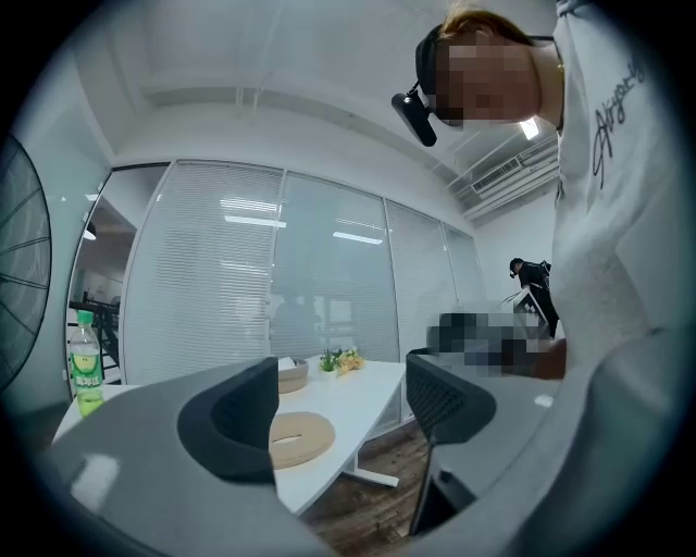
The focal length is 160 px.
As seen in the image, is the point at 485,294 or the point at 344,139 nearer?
the point at 344,139

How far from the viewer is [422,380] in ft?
0.24

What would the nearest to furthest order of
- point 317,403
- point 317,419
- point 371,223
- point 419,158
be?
point 317,419
point 317,403
point 371,223
point 419,158

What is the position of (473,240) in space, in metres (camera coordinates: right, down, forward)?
(2.362, -0.690, 2.627)

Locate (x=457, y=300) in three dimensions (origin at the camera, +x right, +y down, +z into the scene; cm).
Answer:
(144.0, 31.2, 193.4)

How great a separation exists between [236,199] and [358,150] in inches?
62.92

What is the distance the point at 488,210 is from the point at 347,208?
270.3 cm

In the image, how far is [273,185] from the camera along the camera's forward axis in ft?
4.07

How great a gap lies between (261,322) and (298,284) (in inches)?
14.37

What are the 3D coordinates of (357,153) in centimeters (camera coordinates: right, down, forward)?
(10.6, -155.4, 177.2)

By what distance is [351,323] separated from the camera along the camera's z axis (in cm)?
125.5

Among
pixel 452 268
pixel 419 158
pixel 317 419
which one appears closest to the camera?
pixel 317 419

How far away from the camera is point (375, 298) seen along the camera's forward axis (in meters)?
1.40

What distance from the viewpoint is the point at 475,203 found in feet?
8.52

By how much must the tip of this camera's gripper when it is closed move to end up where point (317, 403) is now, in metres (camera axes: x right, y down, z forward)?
(-0.105, 0.330, 0.312)

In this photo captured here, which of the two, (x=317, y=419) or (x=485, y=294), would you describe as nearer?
(x=317, y=419)

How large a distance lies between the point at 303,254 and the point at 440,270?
1.66 meters

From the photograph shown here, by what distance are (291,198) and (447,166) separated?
2.65 m

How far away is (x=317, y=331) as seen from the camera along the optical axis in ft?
3.71

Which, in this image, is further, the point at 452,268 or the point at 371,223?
the point at 452,268

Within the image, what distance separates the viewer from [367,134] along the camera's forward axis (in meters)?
1.94

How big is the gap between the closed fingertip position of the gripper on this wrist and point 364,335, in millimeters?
1246

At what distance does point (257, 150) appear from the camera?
1217 mm

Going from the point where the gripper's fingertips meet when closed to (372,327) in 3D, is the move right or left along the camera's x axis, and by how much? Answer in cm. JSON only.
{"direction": "right", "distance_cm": 18.9}

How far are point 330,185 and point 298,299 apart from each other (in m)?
1.13

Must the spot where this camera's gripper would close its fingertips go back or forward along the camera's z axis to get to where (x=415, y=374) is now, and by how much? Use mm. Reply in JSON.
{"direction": "back", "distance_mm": 32}

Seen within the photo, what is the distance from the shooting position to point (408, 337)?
1.45 m
